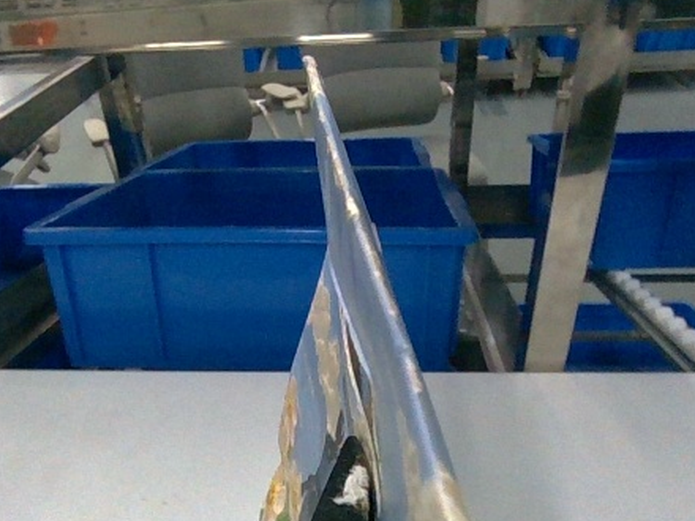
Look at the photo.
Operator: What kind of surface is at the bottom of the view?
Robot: It is a plain, pale tabletop.
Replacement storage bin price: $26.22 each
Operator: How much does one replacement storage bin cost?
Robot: One replacement storage bin costs $26.22.
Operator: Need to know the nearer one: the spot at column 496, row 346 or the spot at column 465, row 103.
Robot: The spot at column 496, row 346
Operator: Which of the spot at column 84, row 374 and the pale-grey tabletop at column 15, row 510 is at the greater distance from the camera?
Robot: The spot at column 84, row 374
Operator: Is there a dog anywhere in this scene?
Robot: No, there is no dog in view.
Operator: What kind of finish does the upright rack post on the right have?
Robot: Shiny, reflective metal
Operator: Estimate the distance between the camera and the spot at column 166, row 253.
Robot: 66.6cm
